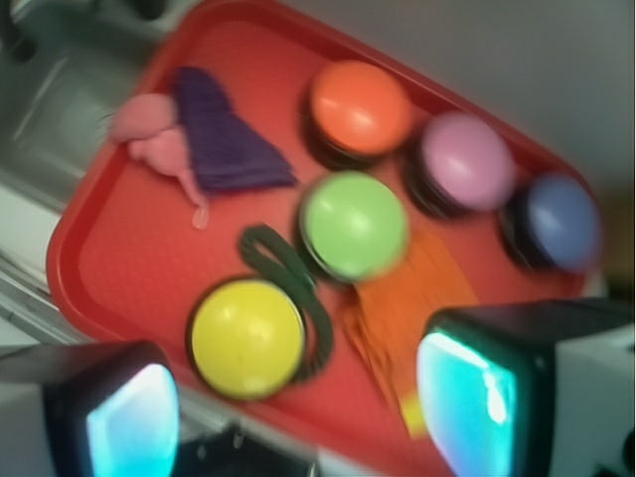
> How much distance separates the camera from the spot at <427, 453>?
around 26.6 centimeters
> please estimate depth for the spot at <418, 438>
around 26.6 centimeters
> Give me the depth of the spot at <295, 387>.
around 26.0 centimeters
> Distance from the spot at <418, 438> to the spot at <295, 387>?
around 11.5 centimeters
